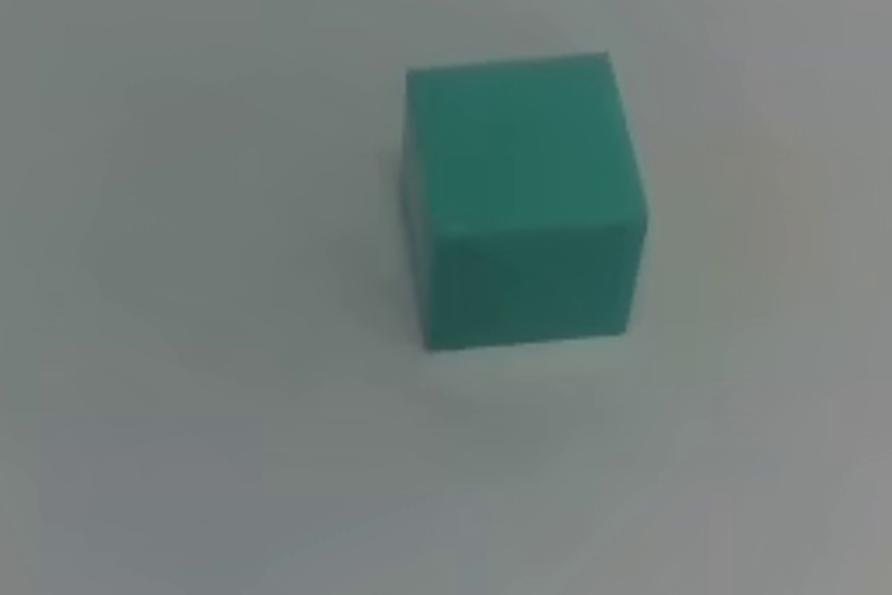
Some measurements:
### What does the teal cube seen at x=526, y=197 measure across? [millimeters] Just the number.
43

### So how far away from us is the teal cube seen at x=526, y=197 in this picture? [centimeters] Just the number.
39.4

